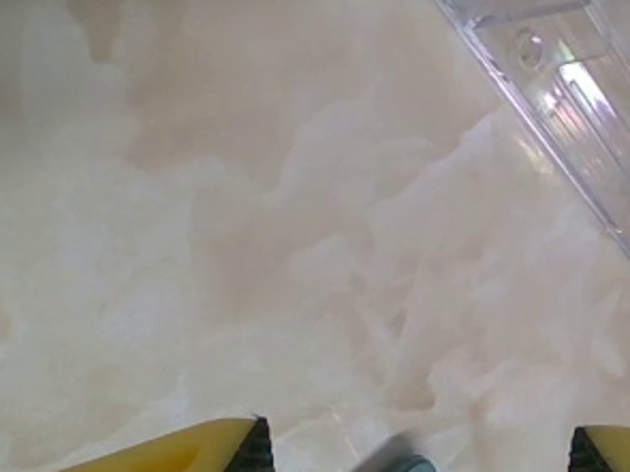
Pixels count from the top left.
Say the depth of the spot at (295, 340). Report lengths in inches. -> ~6.4 inches
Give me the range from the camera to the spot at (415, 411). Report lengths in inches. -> ~7.3 inches
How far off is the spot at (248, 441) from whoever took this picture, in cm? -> ~8.7 centimeters
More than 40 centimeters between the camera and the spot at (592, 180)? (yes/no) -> No
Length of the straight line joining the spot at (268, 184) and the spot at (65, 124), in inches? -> ~1.5 inches
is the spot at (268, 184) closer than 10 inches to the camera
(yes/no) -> Yes
